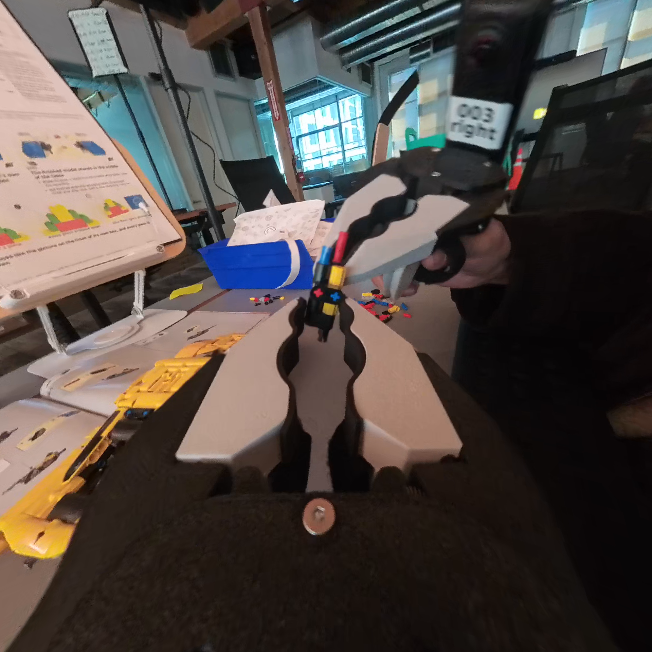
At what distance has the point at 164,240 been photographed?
491mm

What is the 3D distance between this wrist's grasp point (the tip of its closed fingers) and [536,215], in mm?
225

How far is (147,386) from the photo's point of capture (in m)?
0.227

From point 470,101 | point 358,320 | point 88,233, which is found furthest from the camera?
point 88,233

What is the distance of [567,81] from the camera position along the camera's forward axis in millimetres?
4158

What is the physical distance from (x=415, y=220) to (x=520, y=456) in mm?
152

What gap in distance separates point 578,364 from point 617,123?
3.471ft

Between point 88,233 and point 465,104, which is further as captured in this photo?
point 88,233

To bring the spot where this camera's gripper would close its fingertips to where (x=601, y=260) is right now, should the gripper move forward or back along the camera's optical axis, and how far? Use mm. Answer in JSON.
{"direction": "forward", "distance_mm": 76}

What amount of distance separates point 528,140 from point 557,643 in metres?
5.950

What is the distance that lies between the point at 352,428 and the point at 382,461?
0.037ft

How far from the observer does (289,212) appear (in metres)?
0.658

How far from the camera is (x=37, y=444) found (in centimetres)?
26.3

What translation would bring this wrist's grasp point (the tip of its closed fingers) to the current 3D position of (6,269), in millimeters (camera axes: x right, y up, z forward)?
(-394, 55, 185)

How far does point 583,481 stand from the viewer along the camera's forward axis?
0.151 metres

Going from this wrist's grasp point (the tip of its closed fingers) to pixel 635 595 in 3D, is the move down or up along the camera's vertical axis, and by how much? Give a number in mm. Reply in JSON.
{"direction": "down", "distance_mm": 124}

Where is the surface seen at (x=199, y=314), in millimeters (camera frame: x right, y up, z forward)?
(-249, 22, 539)

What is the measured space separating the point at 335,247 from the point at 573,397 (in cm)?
20.6

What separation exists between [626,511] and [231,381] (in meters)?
0.201

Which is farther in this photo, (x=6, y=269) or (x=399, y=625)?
(x=6, y=269)

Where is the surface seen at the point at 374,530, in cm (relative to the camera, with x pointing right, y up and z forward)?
(0.9, -3.6, 4.8)

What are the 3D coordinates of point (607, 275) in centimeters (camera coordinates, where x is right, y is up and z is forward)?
(23.5, 4.2, 22.9)

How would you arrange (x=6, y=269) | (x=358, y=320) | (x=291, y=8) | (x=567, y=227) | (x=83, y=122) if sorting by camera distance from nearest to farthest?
(x=358, y=320) → (x=567, y=227) → (x=6, y=269) → (x=83, y=122) → (x=291, y=8)

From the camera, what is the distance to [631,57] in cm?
407.1

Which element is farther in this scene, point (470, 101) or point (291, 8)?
point (291, 8)

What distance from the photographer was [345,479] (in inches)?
7.72

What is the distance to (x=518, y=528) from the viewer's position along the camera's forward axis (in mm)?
52
